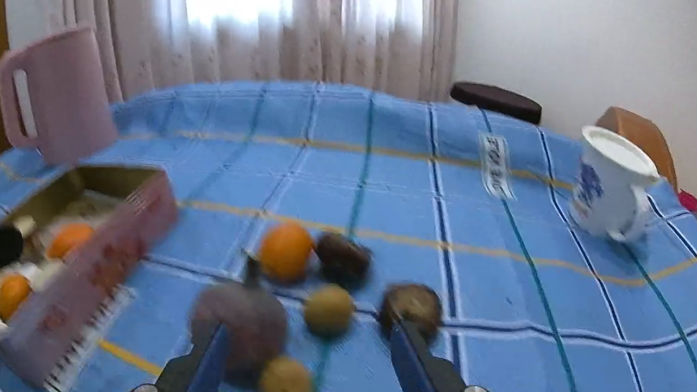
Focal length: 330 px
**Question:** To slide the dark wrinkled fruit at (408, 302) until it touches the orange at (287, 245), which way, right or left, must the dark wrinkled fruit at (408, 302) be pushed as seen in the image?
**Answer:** Left.

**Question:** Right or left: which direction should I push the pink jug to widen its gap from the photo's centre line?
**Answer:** Left.

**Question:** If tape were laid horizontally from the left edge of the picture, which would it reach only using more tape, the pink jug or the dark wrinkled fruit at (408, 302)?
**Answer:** The dark wrinkled fruit.

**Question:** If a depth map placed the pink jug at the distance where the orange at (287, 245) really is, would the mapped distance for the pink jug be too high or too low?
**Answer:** Too low.

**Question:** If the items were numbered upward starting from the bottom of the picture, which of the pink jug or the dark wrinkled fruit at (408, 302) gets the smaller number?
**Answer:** The dark wrinkled fruit.

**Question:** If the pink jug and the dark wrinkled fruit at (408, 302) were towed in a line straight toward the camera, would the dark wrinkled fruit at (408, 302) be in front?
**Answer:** Yes.

